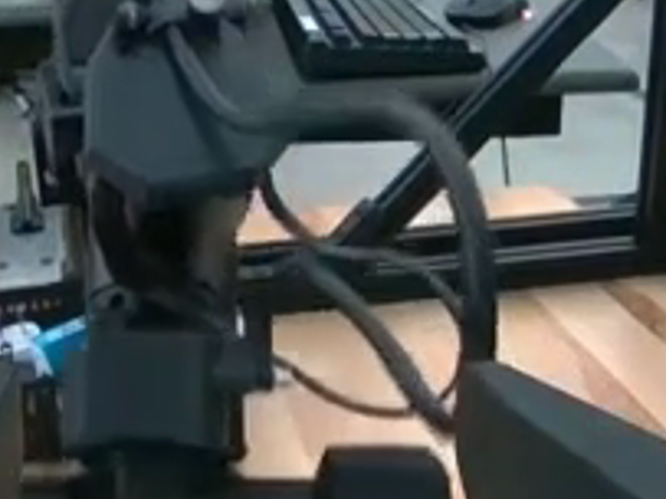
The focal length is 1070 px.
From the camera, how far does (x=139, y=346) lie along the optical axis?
307 mm

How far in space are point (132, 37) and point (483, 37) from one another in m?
0.761

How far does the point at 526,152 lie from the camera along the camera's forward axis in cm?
97.6

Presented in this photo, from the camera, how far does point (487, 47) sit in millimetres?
1016

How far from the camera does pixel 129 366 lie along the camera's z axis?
11.98 inches

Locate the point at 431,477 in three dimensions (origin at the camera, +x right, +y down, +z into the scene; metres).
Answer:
(0.028, 0.069, 0.335)

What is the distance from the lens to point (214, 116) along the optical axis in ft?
1.034

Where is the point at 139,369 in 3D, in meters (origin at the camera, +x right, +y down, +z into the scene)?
(-0.057, 0.035, 0.305)

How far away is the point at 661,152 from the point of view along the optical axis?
694mm

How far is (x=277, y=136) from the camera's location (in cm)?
32.2

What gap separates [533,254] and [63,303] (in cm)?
30.7

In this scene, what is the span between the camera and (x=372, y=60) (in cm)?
93.3

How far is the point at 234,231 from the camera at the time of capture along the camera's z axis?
1.158 ft

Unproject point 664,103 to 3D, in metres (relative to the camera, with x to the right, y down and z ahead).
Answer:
(0.196, -0.089, 0.681)

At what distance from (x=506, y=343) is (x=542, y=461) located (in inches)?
21.60
